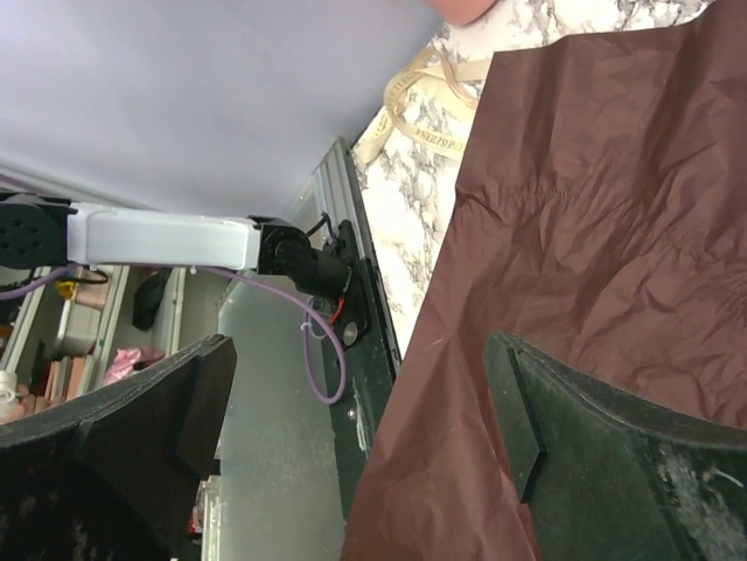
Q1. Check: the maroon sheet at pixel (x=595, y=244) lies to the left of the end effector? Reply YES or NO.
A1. NO

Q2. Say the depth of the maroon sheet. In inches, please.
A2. About 13.7 inches

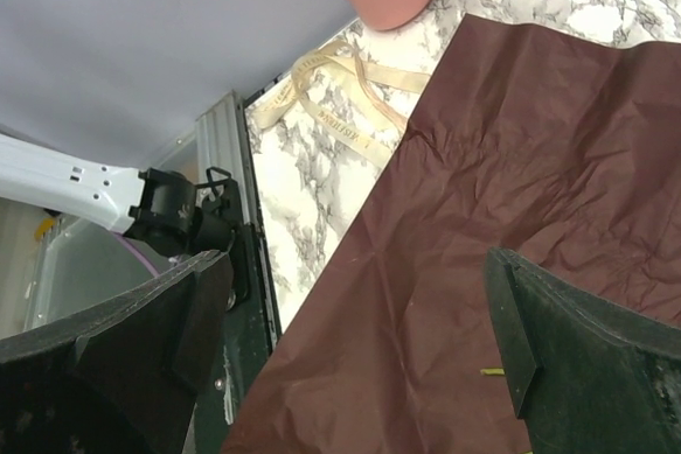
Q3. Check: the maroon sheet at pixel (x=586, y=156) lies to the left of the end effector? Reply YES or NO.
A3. NO

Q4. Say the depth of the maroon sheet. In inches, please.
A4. About 15.8 inches

